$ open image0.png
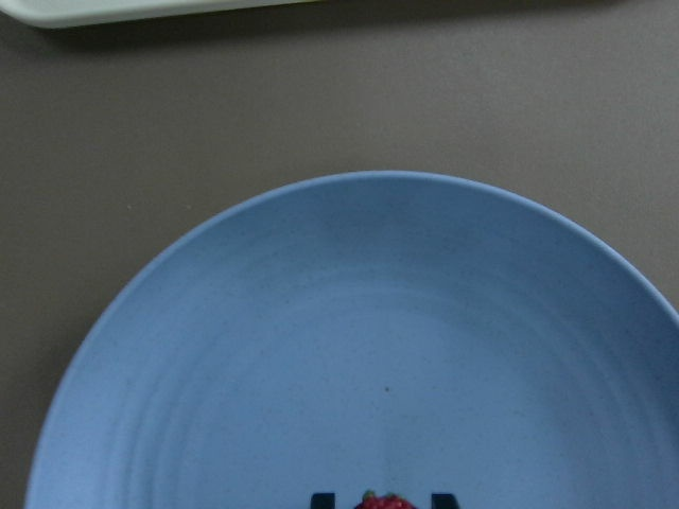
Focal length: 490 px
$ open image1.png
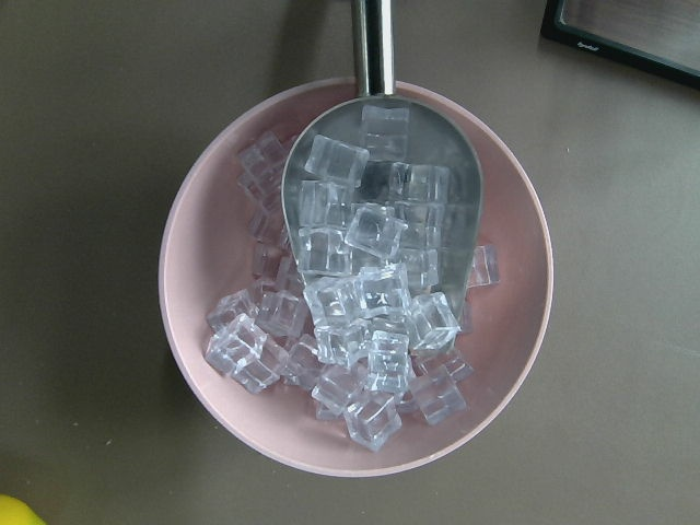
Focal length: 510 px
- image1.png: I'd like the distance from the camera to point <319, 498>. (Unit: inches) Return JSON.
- {"value_in": 13.8}
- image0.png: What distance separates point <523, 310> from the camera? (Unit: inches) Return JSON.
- {"value_in": 6.8}
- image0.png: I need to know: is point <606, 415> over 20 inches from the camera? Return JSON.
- {"value": false}
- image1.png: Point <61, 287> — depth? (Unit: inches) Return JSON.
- {"value_in": 12.6}
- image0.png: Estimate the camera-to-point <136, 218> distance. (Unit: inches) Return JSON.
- {"value_in": 7.6}
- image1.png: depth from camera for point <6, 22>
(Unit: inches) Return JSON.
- {"value_in": 12.3}
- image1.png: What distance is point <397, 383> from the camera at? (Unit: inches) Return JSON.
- {"value_in": 10.5}
